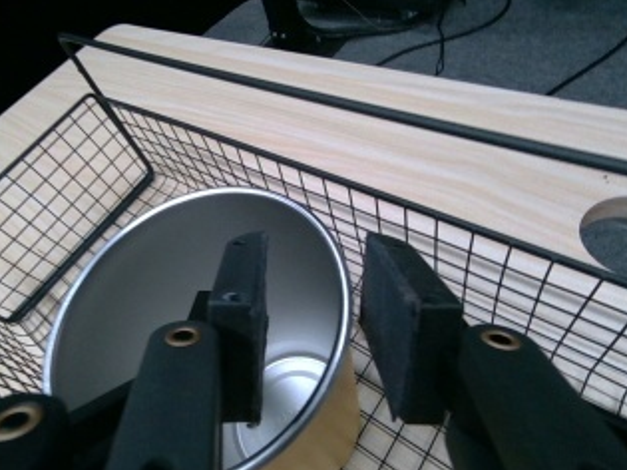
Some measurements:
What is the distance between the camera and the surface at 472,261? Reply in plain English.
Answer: Looking through the camera, the surface at 472,261 is about 0.229 metres away.
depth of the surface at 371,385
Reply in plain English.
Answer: The camera is separated from the surface at 371,385 by 0.202 metres.
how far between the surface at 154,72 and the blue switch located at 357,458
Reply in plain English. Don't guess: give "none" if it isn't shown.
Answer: none
